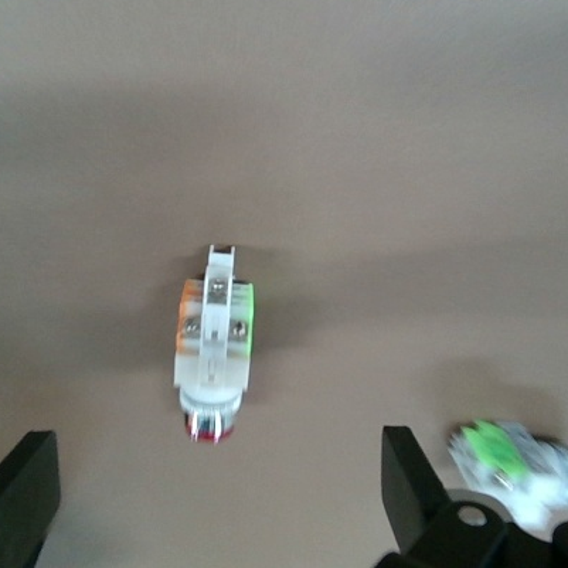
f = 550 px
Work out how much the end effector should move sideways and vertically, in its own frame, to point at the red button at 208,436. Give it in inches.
In the gripper's frame, pointing the fingers straight at the red button at 208,436 calls for a shift of 0.4 inches left and 1.2 inches down.
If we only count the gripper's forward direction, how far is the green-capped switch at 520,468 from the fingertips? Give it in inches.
3.2 inches forward.
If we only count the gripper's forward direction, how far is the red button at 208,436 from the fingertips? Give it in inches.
2.6 inches forward.
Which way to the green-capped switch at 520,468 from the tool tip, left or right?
Right for the green-capped switch at 520,468.
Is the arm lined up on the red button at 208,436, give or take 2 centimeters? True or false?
false
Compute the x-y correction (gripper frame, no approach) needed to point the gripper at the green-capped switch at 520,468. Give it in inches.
Move the gripper 5.1 inches right and 2.0 inches down.
